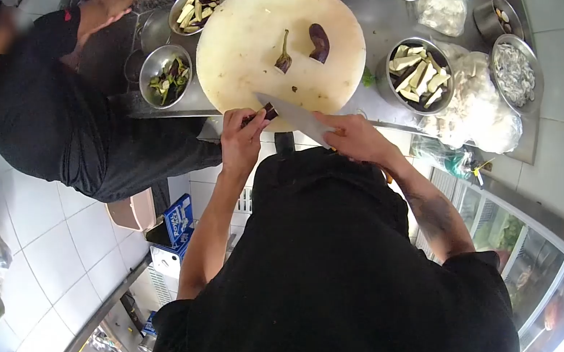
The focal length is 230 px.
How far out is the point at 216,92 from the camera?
1.431 feet

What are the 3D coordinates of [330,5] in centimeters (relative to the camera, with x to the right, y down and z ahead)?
(9.9, -36.8, 37.0)

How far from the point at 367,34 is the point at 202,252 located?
62.3cm

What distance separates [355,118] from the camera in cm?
35.4

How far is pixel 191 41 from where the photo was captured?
0.504m

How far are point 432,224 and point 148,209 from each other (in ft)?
3.696

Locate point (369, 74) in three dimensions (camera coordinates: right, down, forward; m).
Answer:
(0.216, -0.255, 0.491)

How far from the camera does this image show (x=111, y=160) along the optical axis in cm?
51.1

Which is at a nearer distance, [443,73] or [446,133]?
[443,73]

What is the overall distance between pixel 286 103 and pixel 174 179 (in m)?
1.053

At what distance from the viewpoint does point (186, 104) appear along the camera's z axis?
60.7 cm

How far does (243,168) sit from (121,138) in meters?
0.452

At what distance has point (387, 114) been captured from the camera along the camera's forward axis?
515 millimetres

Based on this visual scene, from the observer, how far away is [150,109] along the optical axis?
22.26 inches

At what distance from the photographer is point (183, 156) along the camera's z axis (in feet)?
2.825

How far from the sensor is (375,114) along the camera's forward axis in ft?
1.701

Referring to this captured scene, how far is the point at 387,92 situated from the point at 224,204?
0.465 meters

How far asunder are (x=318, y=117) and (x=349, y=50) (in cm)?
17.0

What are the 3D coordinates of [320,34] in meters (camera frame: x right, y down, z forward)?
(0.073, -0.280, 0.375)
